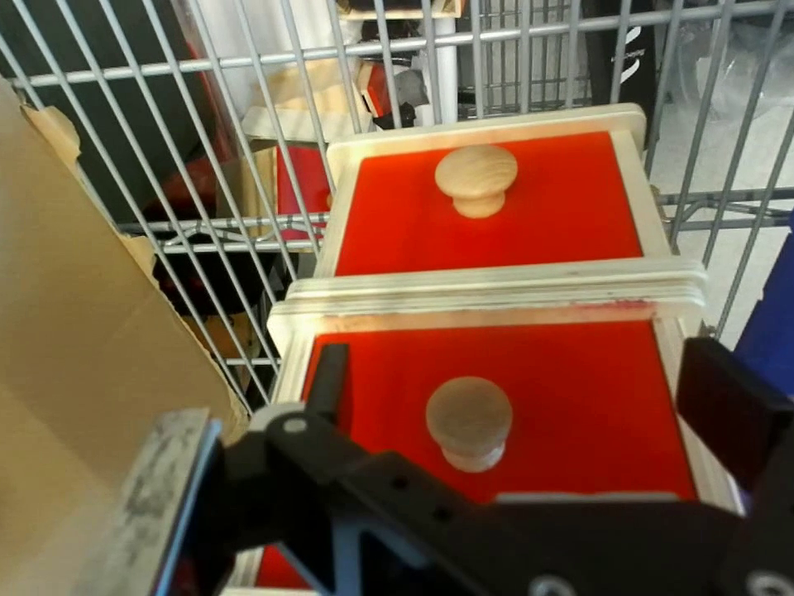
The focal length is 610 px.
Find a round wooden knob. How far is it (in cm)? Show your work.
Pixel: (477, 168)
Edge pixels: (458, 210), (488, 145)
Apparent size = sqrt((488 - 458)**2 + (210 - 145)**2) = 72 px
True size ~ 2.9 cm
Distance from the camera = focal length * true size / apparent size = 610 * 2.9 / 72 = 24.6 cm
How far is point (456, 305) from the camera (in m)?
0.208
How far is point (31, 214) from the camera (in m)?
0.315
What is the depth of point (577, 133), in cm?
27.5
